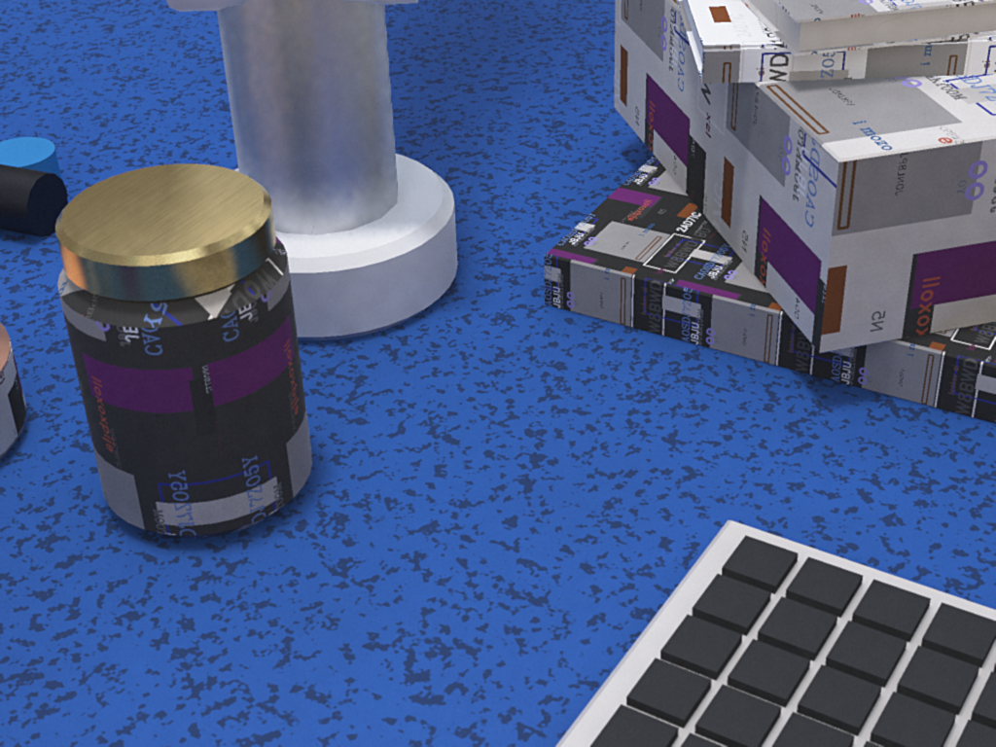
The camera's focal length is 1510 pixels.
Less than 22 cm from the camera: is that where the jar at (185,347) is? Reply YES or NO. NO
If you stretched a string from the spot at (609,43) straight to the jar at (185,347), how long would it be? 43.7 cm
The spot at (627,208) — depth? 59.1 cm
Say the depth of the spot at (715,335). 54.2 cm
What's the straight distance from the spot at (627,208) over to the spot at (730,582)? 21.4 cm
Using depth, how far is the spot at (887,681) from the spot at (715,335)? 18.2 cm
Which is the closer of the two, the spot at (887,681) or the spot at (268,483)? The spot at (887,681)
